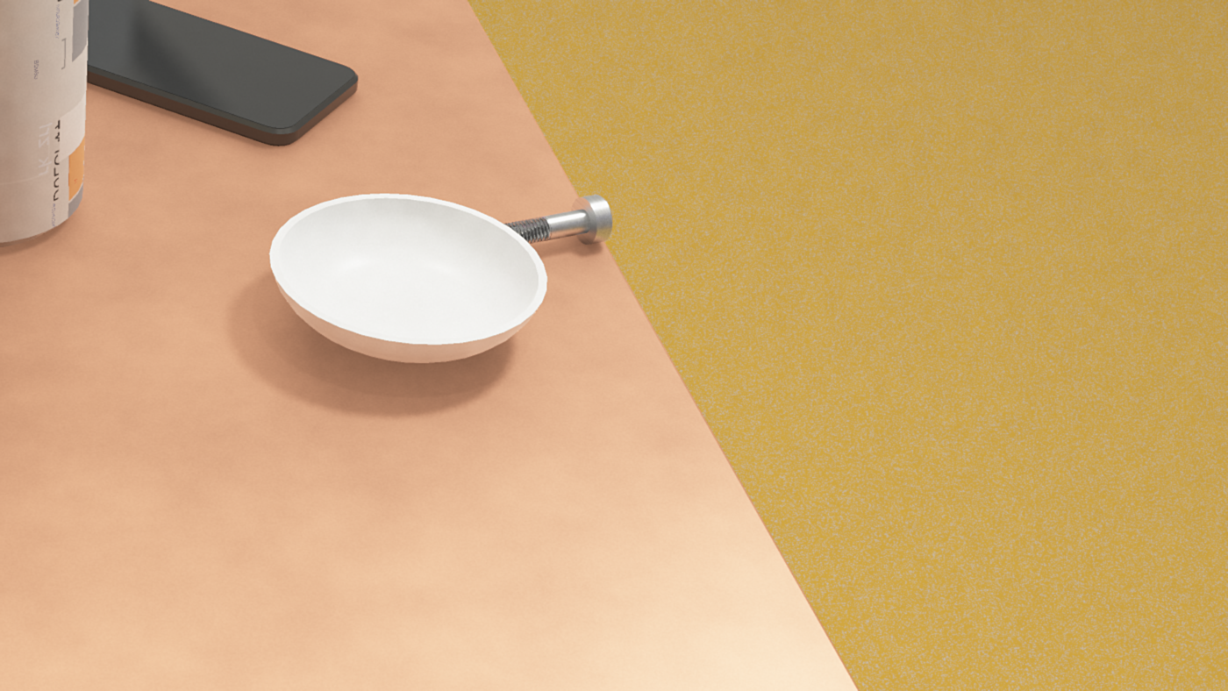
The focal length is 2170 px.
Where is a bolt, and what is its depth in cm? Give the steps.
Position in the image: (575, 222)
Edge pixels: (518, 234), (611, 215)
Apparent size = √((611 − 518)² + (234 − 215)²) = 95 px
Physical size ≈ 3.9 cm
Depth = focal length × physical size / apparent size = 2170 × 3.9 / 95 = 89.1 cm
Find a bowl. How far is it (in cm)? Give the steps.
Position in the image: (407, 276)
Edge pixels: (270, 260), (543, 296)
Apparent size = √((543 − 270)² + (296 − 260)²) = 275 px
Physical size ≈ 9.8 cm
Depth = focal length × physical size / apparent size = 2170 × 9.8 / 275 = 77.3 cm
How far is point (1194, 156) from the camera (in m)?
2.85
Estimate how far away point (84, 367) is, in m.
0.74
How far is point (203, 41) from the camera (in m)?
0.94
